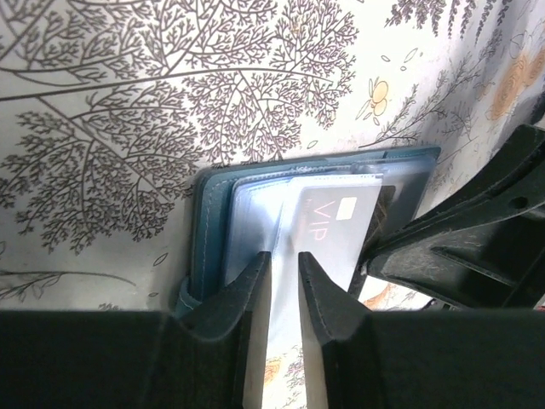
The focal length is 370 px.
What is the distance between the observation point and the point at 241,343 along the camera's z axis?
6.5 centimetres

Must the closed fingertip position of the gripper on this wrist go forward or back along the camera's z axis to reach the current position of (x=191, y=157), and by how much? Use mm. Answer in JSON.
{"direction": "back", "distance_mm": 37}

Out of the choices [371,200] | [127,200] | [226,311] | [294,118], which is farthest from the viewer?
[371,200]

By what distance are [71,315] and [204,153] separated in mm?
84

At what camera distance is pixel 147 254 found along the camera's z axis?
119mm

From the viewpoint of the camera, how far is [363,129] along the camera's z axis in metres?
0.161

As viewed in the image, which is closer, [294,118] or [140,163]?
[140,163]

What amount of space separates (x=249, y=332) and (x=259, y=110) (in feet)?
0.241

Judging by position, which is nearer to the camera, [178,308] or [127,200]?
[127,200]

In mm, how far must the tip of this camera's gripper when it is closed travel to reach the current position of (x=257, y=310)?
60

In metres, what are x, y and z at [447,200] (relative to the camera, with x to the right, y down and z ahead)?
(0.095, -0.002, 0.193)

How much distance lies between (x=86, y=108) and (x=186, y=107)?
25 millimetres

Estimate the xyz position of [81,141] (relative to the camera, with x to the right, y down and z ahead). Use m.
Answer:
(-0.046, -0.015, 0.090)

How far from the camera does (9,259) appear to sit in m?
0.093

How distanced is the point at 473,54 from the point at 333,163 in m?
0.112

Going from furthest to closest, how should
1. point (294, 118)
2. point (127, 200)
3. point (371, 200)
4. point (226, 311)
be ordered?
point (371, 200) → point (294, 118) → point (127, 200) → point (226, 311)

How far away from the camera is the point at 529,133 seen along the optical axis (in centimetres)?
19.1

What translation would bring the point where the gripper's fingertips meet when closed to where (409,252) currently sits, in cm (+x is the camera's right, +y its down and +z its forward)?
(6.3, 0.4, 3.0)

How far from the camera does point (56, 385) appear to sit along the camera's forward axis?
0.030m

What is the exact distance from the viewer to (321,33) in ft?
0.395

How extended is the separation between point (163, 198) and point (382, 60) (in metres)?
0.102

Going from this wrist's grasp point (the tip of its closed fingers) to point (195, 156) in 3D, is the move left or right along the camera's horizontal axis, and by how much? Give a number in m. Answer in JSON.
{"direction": "left", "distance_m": 0.029}

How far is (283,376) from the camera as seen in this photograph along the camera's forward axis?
235mm

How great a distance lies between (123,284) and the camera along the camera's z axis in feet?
0.391

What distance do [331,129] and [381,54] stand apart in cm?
3.6

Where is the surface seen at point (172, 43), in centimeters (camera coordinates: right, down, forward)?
(-2.5, -4.0, 9.3)

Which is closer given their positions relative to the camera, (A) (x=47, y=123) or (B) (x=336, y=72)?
(A) (x=47, y=123)
